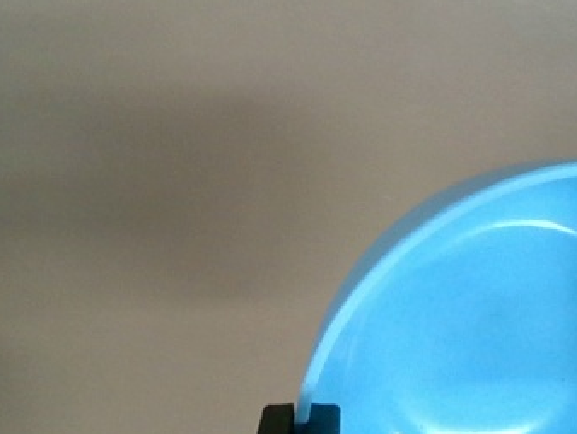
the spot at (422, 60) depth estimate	0.42m.
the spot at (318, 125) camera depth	0.44m.
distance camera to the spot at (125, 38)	0.41m.
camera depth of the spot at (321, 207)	0.46m.
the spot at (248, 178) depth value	0.45m.
